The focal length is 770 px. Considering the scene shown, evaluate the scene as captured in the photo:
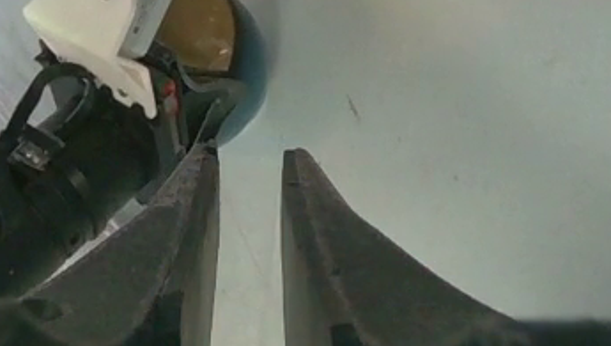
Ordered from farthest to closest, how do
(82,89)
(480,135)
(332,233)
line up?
1. (480,135)
2. (82,89)
3. (332,233)

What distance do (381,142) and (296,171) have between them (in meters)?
0.333

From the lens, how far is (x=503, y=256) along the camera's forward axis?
40.4cm

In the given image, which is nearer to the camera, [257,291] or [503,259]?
[503,259]

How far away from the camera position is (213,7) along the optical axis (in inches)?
19.40

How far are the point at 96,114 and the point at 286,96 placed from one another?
190mm

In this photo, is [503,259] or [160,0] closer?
[160,0]

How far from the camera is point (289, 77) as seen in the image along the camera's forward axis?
514mm

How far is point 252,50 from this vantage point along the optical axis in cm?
47.6

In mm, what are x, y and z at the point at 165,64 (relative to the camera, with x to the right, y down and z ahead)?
(-64, -50, 344)

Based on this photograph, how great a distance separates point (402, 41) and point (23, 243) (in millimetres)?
256

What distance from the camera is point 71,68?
32.7 cm

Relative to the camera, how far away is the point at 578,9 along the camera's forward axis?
1.319 feet

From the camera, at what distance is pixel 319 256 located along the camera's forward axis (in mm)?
95

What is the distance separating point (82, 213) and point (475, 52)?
0.235 metres

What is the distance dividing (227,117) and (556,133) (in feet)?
0.605

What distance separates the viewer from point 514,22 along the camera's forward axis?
1.389ft

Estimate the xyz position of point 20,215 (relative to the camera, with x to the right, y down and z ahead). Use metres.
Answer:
(-0.117, 0.017, 0.311)

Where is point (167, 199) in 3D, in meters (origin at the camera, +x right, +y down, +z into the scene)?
(-0.021, 0.004, 0.115)

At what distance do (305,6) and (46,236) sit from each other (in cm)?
26.7

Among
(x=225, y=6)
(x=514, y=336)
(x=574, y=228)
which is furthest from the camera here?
(x=225, y=6)

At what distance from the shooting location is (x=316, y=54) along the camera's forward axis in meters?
0.505

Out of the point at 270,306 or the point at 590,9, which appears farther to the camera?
the point at 270,306
